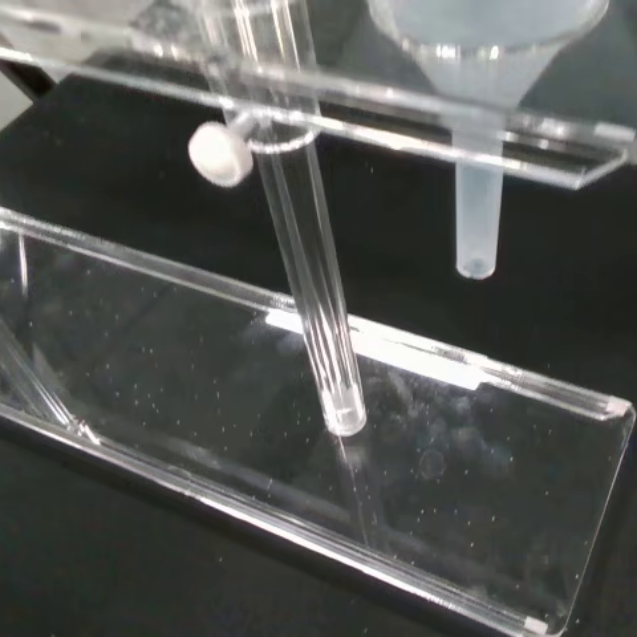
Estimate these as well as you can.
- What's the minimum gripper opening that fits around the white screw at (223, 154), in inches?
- 0.5 in.
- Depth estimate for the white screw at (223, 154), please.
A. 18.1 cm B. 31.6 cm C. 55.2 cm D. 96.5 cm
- A
